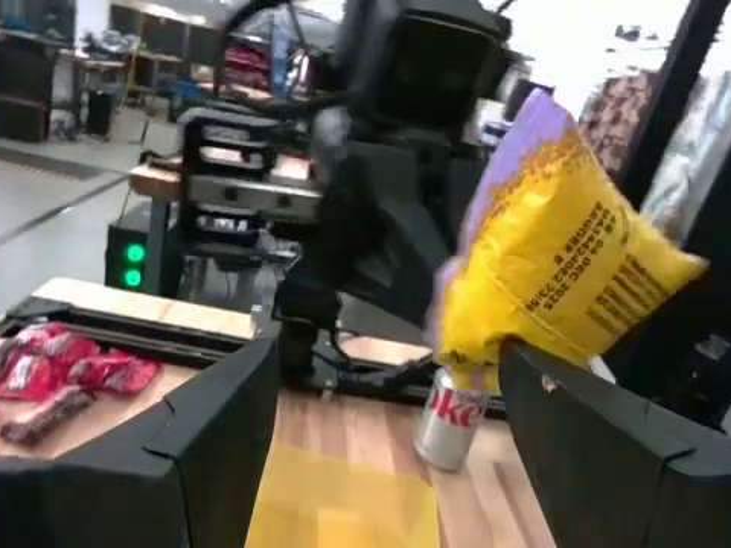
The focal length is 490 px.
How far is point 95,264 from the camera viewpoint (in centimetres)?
285.4

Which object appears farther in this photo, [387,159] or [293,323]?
[293,323]

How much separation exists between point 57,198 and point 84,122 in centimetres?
177.3

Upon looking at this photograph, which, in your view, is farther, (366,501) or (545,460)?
(366,501)

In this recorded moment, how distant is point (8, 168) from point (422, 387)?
15.432 ft

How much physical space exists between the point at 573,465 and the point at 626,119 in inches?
149.06

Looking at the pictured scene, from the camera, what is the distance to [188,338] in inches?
27.57

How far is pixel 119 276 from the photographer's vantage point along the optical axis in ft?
7.116

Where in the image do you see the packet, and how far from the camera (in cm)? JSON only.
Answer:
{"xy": [553, 250], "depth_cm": 10.1}

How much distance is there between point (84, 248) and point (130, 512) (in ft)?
11.302

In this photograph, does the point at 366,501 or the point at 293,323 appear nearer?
the point at 366,501

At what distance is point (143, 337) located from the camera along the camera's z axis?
68.6 cm

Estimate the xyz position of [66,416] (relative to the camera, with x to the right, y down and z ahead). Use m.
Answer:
(-0.325, 0.155, 0.521)

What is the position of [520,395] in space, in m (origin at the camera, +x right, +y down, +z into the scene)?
(0.030, 0.023, 0.096)

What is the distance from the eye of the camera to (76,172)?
4.399 m

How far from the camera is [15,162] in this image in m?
4.267

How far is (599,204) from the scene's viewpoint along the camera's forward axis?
0.324ft

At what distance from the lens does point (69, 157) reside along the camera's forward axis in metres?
4.735
